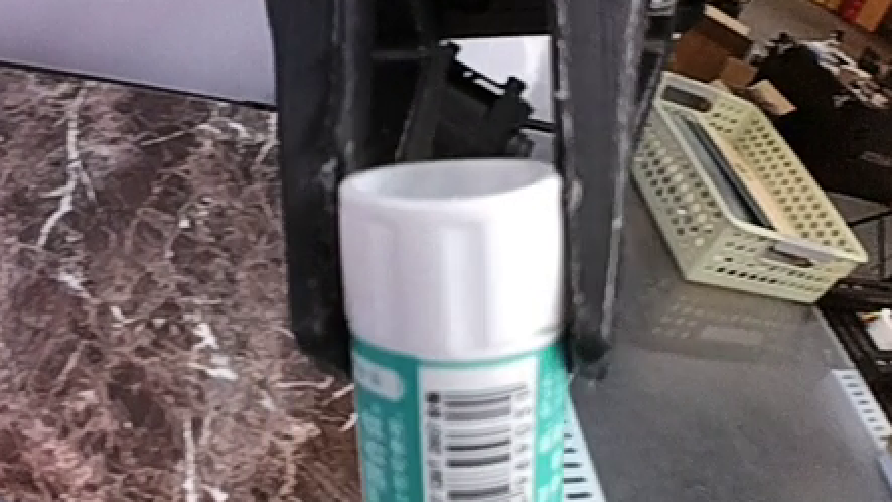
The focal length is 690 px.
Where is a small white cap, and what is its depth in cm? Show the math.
Pixel: (452, 242)
Endpoints: (343, 260), (562, 260)
Span in the image = 562 - 343 = 219 px
Actual span ≈ 2.0 cm
Distance from the camera = focal length × actual span / span in the image = 690 × 2.0 / 219 = 6.3 cm
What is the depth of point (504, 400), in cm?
6.3
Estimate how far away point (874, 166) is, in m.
3.182
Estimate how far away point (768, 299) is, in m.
0.652
